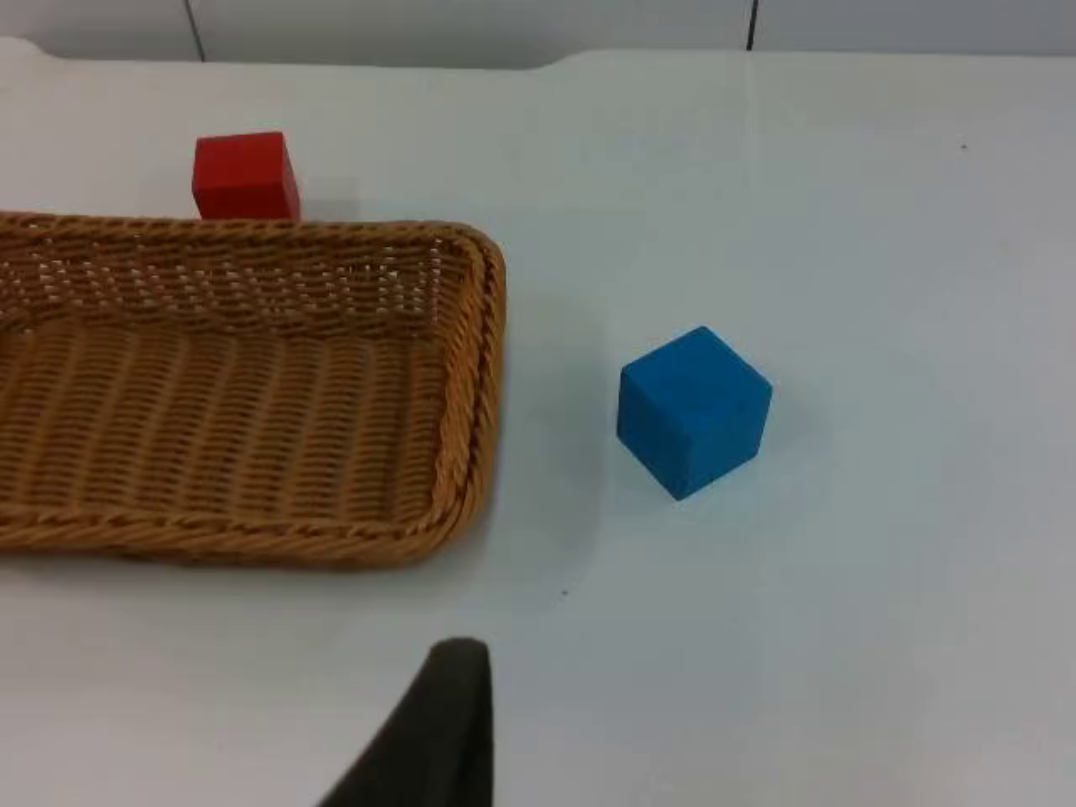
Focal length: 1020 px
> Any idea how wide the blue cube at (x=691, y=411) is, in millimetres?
About 69 mm
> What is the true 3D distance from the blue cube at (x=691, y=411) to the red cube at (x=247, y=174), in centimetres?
About 29 cm
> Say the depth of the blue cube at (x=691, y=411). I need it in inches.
About 18 in
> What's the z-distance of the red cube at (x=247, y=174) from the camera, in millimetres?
About 570 mm
